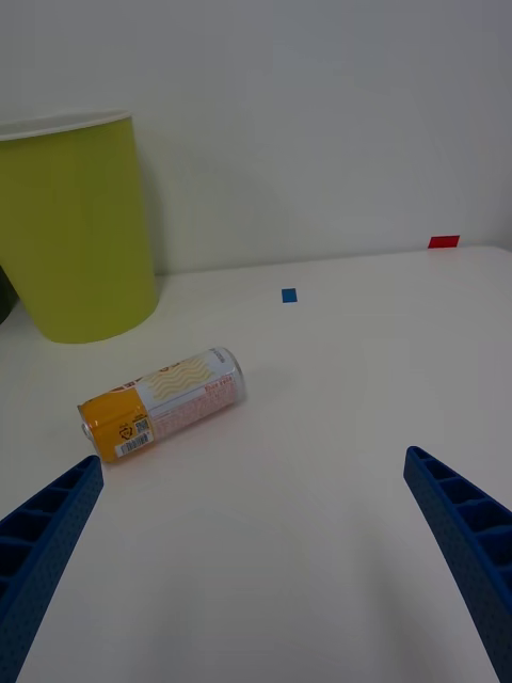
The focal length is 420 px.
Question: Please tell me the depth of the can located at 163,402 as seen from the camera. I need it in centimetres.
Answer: Approximately 33.4 cm.

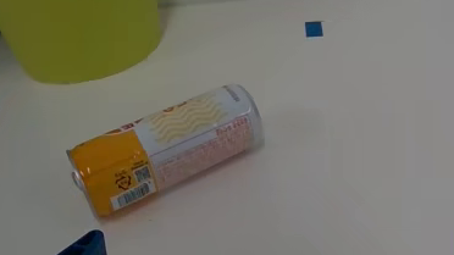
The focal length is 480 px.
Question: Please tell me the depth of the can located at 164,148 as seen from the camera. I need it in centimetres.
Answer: Approximately 32.7 cm.

